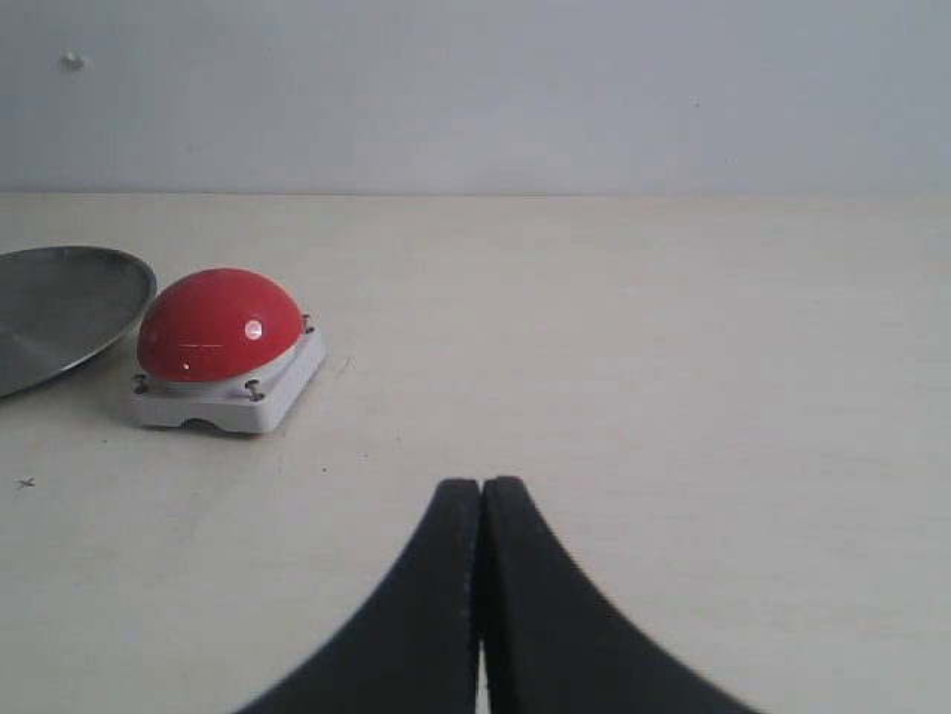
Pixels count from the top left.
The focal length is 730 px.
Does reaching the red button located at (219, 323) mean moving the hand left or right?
left
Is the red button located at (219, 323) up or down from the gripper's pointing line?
down
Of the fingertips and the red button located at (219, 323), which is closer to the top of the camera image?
the red button located at (219, 323)
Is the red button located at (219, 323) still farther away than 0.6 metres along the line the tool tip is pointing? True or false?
false
